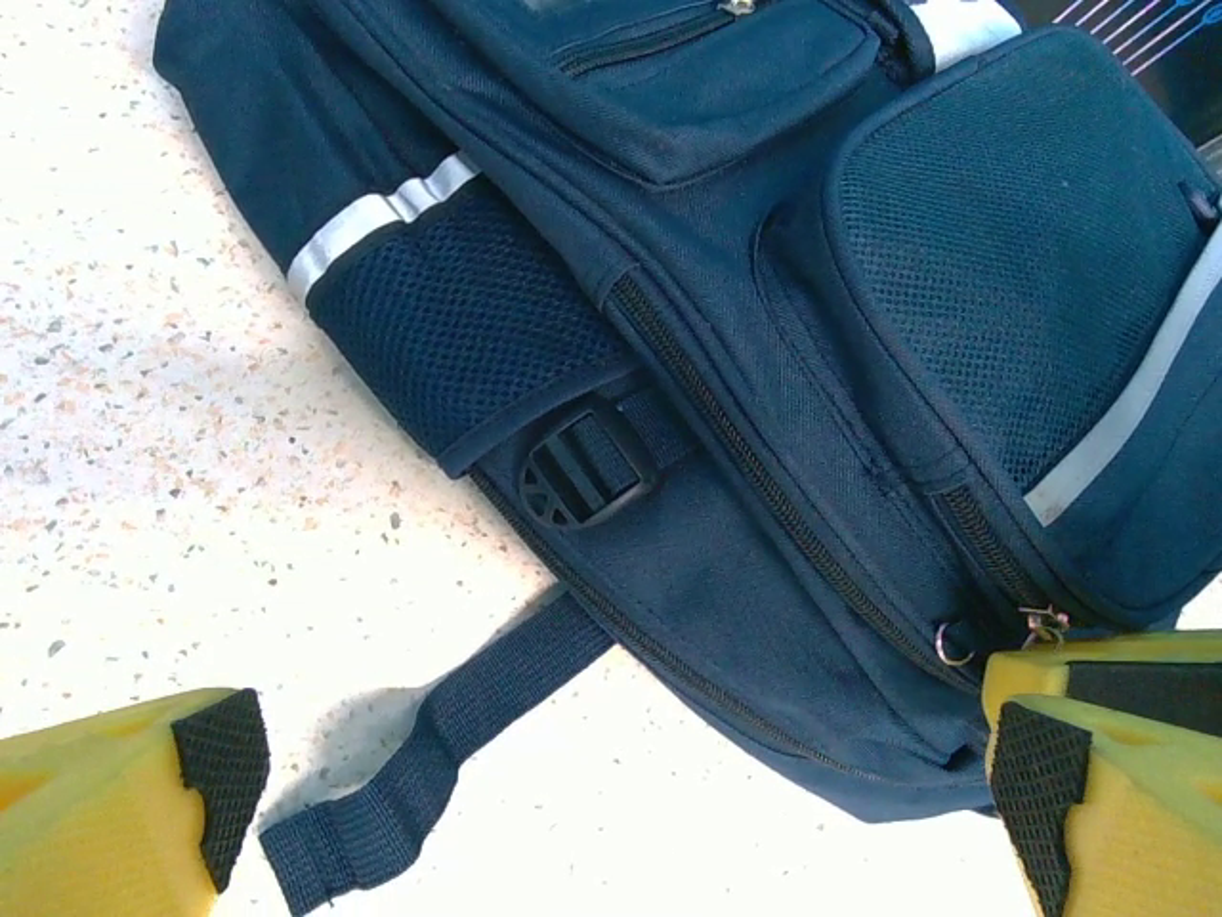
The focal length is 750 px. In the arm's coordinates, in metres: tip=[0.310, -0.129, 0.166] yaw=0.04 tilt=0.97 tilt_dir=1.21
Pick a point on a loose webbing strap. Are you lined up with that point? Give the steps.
Loose webbing strap: pixel (440, 738)
Going straight down, the gripper lands at: (369, 745)
Error right in the picture ≈ 0.020 m
Error up in the picture ≈ 0.002 m
Picture right, in the arm's axes = (cos(yaw), sin(yaw)) = (cos(0.04), sin(0.04)) = (0.999, 0.040)
Picture up, in the arm's axes = (-sin(yaw), cos(yaw)) = (-0.040, 0.999)
Move = error right * picture right + error up * picture up = 0.020 * (0.999, 0.040) + 0.002 * (-0.040, 0.999) = (0.020, 0.003) m
New position = tip + move = (0.310, -0.129) + (0.020, 0.003) = (0.330, -0.126) m
Length of the move = sqrt(0.020^2 + 0.003^2) = 0.02022 m
Lined up (within 0.02 m)? 0.02022 >= 0.02, so no
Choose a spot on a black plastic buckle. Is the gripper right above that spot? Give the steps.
Black plastic buckle: pixel (581, 469)
Going straight down, the gripper lands at: (369, 745)
Error right in the picture ≈ 0.043 m
Error up in the picture ≈ 0.078 m
Picture right, in the arm's axes = (cos(yaw), sin(yaw)) = (cos(0.04), sin(0.04)) = (0.999, 0.040)
Picture up, in the arm's axes = (-sin(yaw), cos(yaw)) = (-0.040, 0.999)
Move = error right * picture right + error up * picture up = 0.043 * (0.999, 0.040) + 0.078 * (-0.040, 0.999) = (0.040, 0.080) m
New position = tip + move = (0.310, -0.129) + (0.040, 0.080) = (0.350, -0.049) m
Length of the move = sqrt(0.040^2 + 0.080^2) = 0.089 m
Lined up (within 0.02 m)? 0.089 >= 0.02, so no
